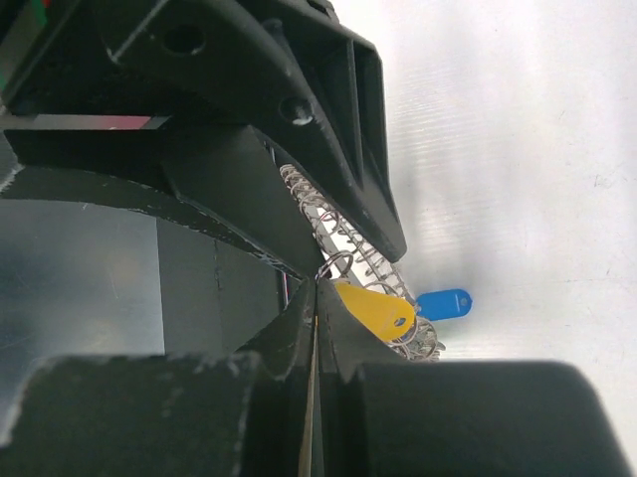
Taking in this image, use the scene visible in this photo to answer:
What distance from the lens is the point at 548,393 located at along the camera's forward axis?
0.103 feet

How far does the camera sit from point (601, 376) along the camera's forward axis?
0.281 m

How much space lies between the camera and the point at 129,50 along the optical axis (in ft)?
0.233

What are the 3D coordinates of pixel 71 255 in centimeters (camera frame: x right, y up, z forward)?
(-27.8, -1.4, 43.1)

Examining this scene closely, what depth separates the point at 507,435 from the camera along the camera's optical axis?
30 millimetres

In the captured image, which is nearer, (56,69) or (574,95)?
(56,69)

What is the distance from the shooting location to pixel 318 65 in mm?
126

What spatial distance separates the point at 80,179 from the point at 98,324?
0.370 meters

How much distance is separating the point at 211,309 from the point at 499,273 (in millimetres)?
258

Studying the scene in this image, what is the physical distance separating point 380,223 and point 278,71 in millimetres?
64

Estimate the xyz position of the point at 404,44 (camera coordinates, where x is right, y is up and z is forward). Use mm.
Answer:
(74, 173, 334)

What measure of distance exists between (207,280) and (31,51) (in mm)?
311

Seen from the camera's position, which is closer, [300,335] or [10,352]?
[300,335]

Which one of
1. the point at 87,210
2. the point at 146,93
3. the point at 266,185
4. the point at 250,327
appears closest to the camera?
the point at 146,93

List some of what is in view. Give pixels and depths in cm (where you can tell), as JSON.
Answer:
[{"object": "yellow tag", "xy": [373, 310]}, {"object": "blue tag", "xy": [445, 303], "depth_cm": 30.0}]

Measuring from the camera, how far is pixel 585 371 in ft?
0.931

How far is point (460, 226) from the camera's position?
314 millimetres

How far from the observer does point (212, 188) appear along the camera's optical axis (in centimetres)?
13.0
